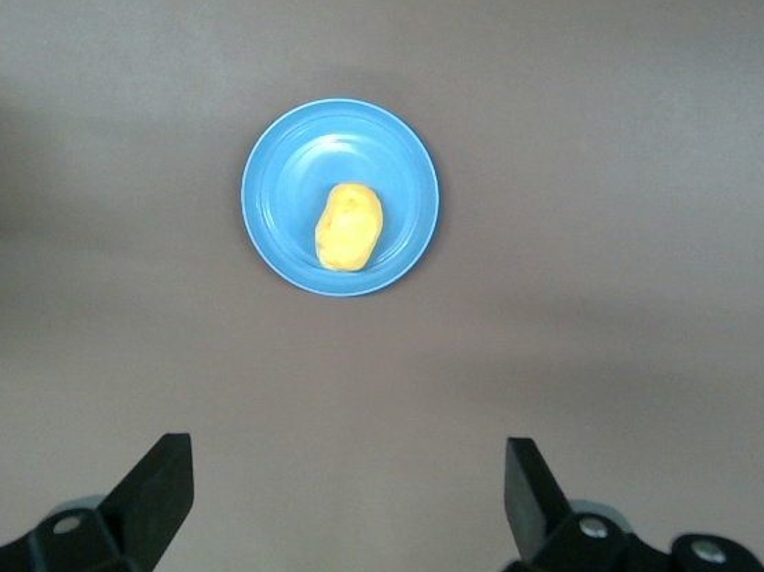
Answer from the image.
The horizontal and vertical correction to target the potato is 2.3 cm left and 4.6 cm up.
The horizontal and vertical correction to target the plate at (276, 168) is 10.0 cm left and 10.2 cm up.
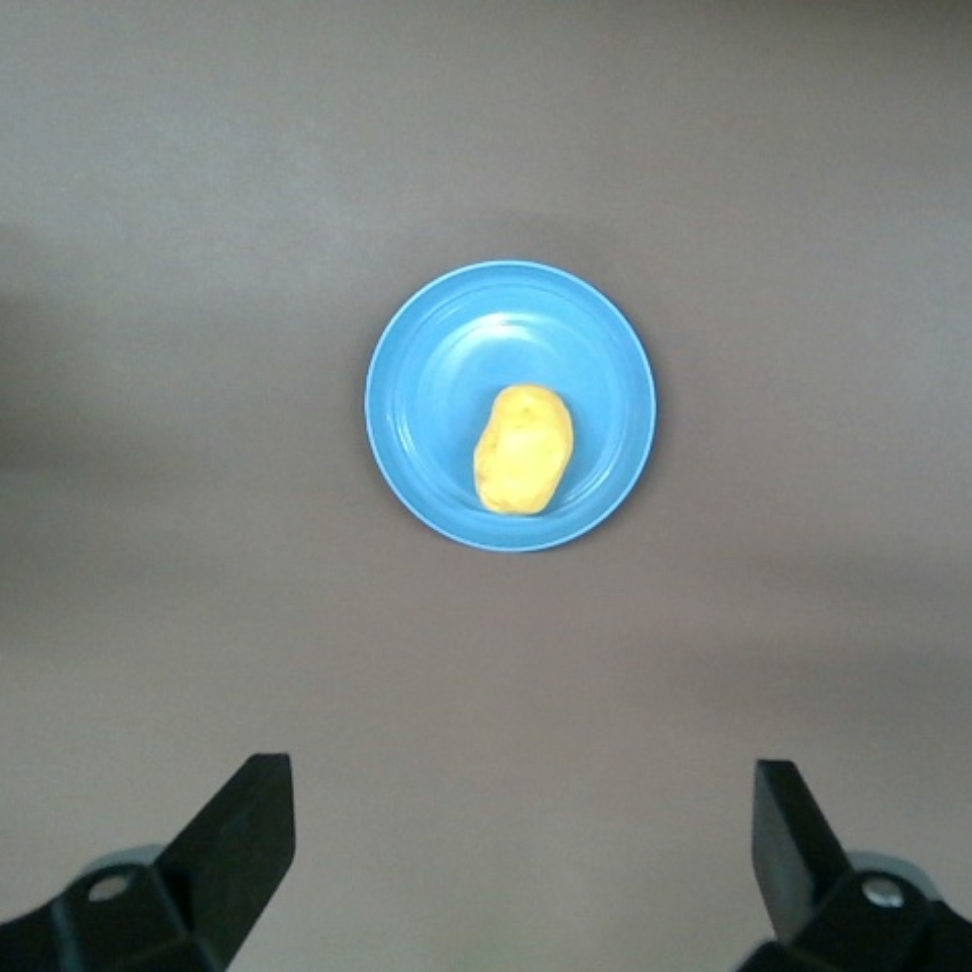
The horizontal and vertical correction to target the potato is 2.3 cm left and 4.6 cm up.
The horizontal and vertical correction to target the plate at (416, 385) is 10.0 cm left and 8.7 cm up.
